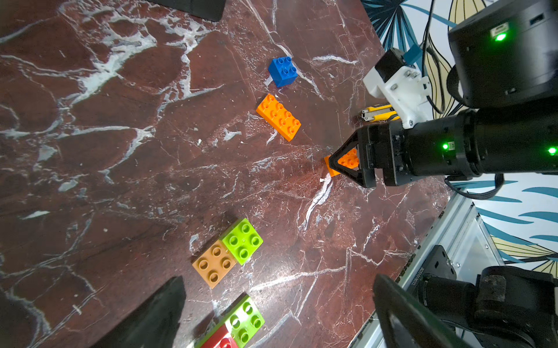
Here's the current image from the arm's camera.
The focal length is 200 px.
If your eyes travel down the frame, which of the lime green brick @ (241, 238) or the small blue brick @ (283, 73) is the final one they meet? the lime green brick
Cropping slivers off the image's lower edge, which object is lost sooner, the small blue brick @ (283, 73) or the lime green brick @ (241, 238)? the lime green brick
